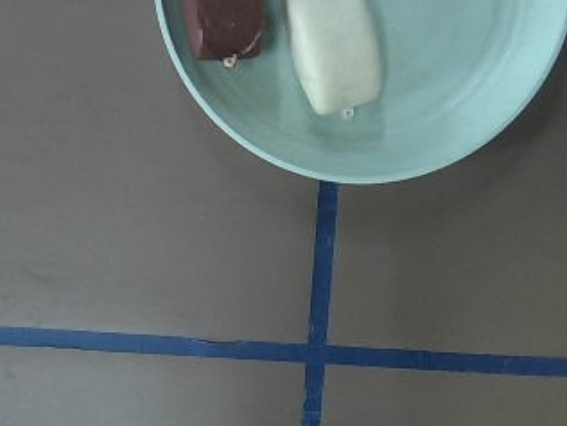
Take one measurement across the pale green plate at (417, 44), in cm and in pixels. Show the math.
Actual size ≈ 18.5 cm
Opposite edges: (167, 44), (560, 44)
Size in pixels = 560 − 167 = 393 px
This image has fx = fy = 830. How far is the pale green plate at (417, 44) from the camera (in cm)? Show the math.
Depth = focal length × actual size / size in pixels = 830 × 18.5 / 393 = 39.1 cm
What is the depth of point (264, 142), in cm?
40.0
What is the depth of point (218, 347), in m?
0.432
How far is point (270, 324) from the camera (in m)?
0.431
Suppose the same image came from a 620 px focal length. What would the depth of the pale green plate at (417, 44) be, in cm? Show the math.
Depth = focal length × actual size / size in pixels = 620 × 18.5 / 393 = 29.2 cm
